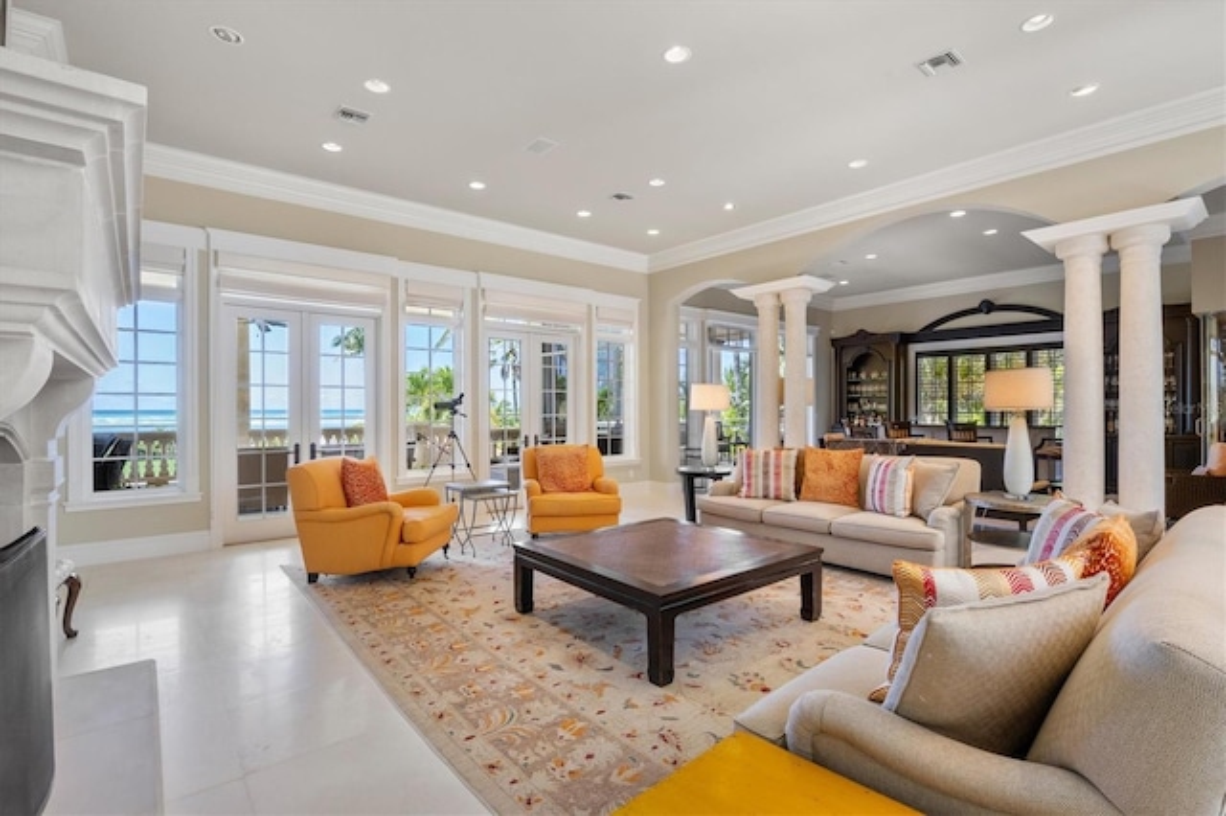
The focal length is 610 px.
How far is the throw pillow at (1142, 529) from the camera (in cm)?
217.2
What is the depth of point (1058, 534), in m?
2.141
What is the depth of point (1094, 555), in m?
1.681
